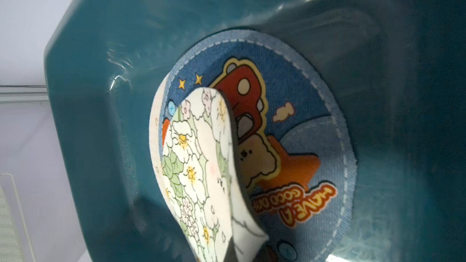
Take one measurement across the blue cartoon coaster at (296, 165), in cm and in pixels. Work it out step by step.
True size ≈ 16.0 cm
Edge pixels: (182, 57), (349, 222)
Size in the image = √((349 − 182)² + (222 − 57)²) = 235 px
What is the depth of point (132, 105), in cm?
24.8
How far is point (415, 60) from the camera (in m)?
0.079
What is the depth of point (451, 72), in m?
0.074
